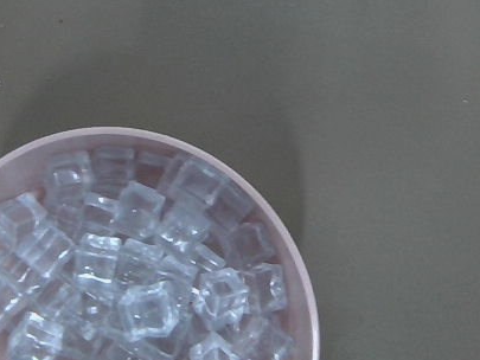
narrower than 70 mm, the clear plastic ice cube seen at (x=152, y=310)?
Yes

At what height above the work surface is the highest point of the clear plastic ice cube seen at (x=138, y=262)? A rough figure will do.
Its top is 61 mm up.

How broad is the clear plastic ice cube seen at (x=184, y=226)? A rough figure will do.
It measures about 25 mm.

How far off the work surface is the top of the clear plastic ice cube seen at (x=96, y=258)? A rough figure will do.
Its top is 60 mm up.

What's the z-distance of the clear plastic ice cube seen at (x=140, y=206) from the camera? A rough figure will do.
Roughly 302 mm.

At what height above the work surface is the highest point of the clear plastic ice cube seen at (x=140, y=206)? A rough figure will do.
Its top is 59 mm up.

